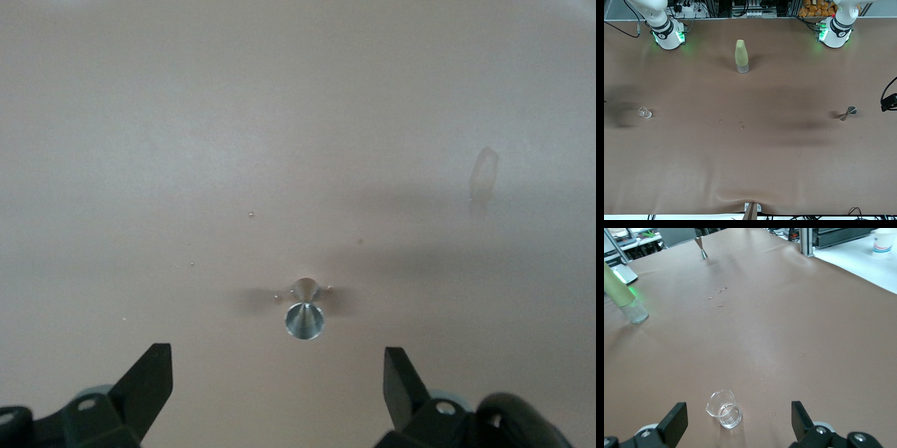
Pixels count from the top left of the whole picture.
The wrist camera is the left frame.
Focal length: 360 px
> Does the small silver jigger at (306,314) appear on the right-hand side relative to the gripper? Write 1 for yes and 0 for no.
1
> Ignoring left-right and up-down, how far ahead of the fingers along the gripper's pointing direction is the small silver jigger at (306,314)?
284 mm
